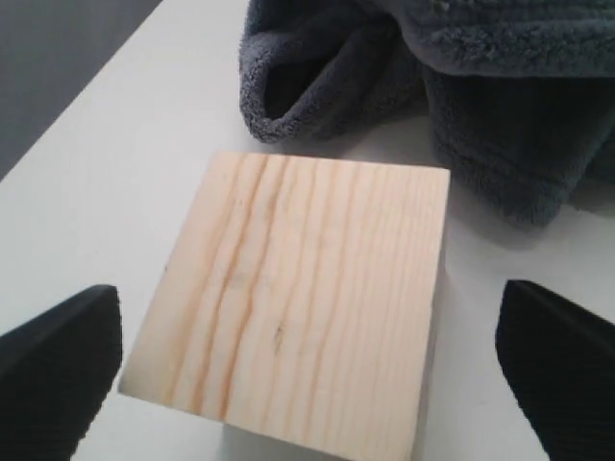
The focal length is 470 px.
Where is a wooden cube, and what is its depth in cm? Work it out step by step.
Position in the image: (307, 289)
Edge pixels: (264, 435), (302, 157)
Apparent span = sqrt((302 - 264)^2 + (435 - 157)^2) = 281 px
True span ≈ 8.0 cm
Depth = focal length * true span / apparent span = 470 * 8.0 / 281 = 13.4 cm
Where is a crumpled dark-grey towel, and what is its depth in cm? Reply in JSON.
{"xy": [451, 87], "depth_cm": 19.7}
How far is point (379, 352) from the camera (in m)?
0.117
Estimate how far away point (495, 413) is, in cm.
17.9
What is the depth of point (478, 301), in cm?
19.9
